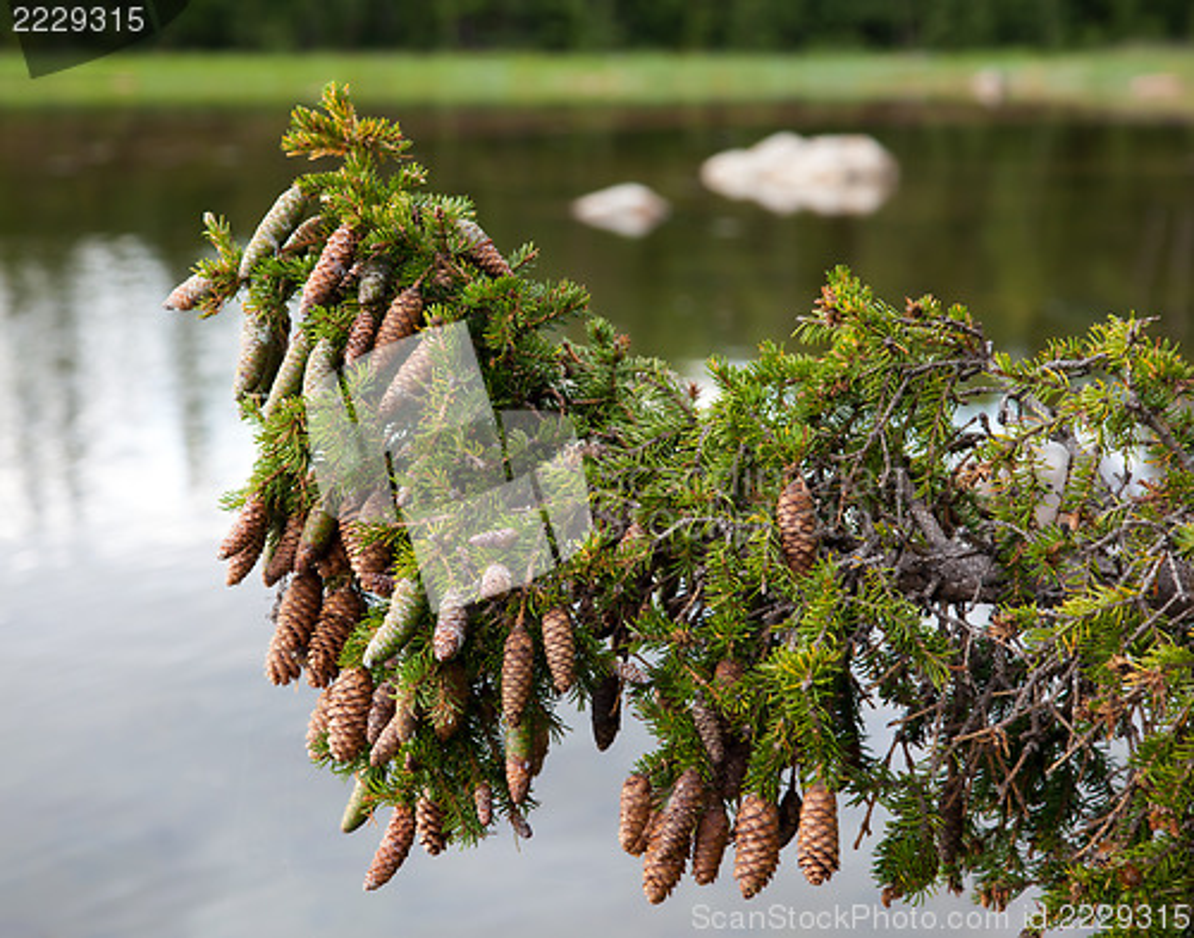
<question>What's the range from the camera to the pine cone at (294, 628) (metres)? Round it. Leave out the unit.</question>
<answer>1.3</answer>
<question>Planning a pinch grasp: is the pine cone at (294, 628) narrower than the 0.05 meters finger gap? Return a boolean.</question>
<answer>True</answer>
